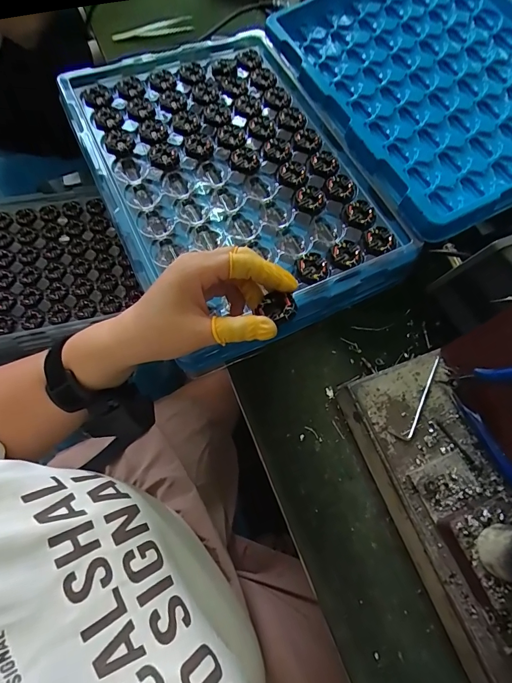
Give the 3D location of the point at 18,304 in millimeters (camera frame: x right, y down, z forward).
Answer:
(-373, -59, 579)

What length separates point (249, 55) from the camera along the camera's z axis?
46.6cm

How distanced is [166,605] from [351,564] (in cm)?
16.9

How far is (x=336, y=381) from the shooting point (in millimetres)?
389

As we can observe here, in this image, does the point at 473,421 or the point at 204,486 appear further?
the point at 204,486

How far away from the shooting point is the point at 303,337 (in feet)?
1.312

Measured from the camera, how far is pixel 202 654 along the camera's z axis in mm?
234

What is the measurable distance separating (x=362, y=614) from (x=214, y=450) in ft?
1.057

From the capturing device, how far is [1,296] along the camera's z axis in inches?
22.77

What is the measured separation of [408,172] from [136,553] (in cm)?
43.4

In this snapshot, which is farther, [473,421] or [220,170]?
[220,170]

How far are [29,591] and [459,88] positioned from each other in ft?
1.977

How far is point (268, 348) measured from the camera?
0.395m

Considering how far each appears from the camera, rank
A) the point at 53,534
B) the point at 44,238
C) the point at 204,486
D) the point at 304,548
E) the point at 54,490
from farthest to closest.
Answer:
1. the point at 44,238
2. the point at 204,486
3. the point at 304,548
4. the point at 54,490
5. the point at 53,534

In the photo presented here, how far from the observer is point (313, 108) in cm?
44.7

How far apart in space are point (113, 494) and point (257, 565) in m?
0.379

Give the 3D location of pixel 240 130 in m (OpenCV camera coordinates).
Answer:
(-0.017, -0.239, 0.419)

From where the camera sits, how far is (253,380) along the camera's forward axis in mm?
384

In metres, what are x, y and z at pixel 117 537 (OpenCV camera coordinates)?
(-0.094, 0.133, 0.251)

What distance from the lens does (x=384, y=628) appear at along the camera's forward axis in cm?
30.9

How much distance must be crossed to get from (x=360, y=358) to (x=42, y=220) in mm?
584

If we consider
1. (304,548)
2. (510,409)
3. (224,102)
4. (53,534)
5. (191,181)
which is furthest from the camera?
(224,102)

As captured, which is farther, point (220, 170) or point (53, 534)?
point (220, 170)
